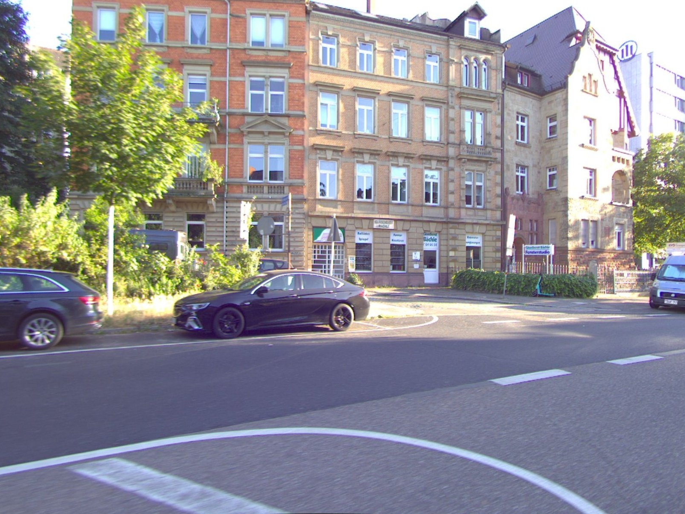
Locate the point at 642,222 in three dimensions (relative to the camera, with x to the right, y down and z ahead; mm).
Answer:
(28834, -3155, 41950)

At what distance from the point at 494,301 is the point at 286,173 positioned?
1291 centimetres

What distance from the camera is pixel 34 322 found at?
24.1ft

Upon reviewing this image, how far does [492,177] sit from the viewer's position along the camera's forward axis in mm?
28575

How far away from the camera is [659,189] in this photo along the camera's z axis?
41.6m

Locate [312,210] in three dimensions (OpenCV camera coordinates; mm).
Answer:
(-1732, -2544, 24210)

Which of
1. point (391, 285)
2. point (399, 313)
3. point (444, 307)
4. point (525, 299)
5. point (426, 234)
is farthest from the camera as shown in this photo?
point (426, 234)

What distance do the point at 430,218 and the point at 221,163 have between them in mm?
13114

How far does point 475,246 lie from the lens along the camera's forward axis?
29977 millimetres

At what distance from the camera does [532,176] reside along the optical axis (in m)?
30.9

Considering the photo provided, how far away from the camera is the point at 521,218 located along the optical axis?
97.7 feet

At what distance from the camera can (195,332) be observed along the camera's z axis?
9.35 metres

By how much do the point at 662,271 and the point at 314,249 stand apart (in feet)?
55.8

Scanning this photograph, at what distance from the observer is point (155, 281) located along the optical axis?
47.1 feet

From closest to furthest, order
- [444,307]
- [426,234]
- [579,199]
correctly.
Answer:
[444,307] → [426,234] → [579,199]

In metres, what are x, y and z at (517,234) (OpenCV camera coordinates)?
(12.03, -1.45, 29.58)

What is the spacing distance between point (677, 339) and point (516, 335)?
11.1 feet

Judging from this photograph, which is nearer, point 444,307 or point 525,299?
point 444,307

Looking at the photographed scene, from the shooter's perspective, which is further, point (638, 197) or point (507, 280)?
point (638, 197)

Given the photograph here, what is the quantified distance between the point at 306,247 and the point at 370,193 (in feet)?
17.2

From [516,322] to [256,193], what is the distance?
16143 mm

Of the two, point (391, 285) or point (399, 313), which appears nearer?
point (399, 313)

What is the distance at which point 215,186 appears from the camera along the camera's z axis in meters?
23.7
